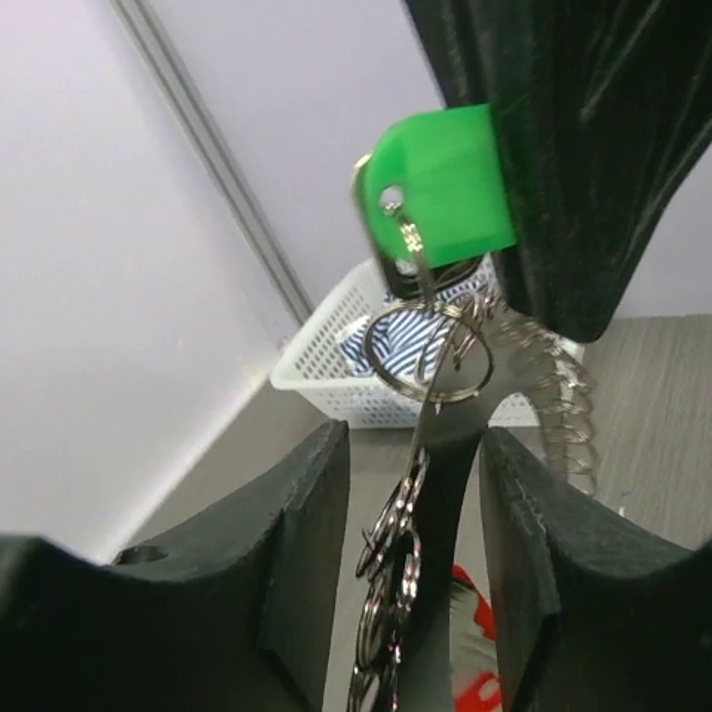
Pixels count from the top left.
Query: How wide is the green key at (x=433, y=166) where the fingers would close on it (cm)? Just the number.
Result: 2.2
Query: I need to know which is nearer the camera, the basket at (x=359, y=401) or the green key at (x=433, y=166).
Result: green key
